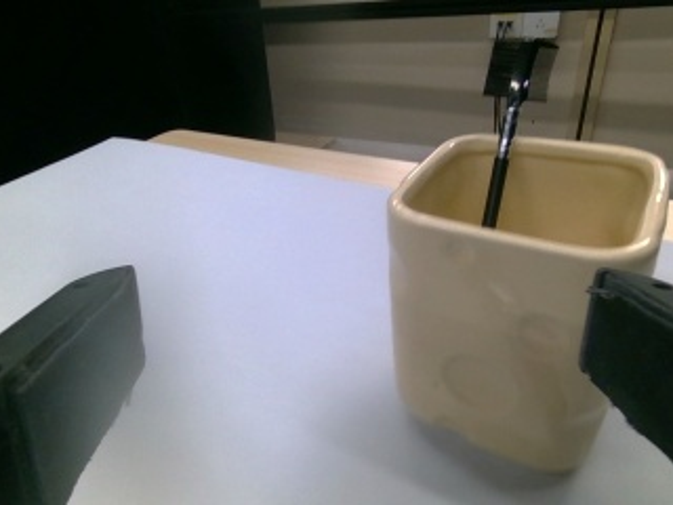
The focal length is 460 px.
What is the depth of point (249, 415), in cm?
22.4
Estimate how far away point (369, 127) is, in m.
1.60
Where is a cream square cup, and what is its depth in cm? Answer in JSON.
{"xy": [488, 285], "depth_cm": 14.1}
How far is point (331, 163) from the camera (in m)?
0.52
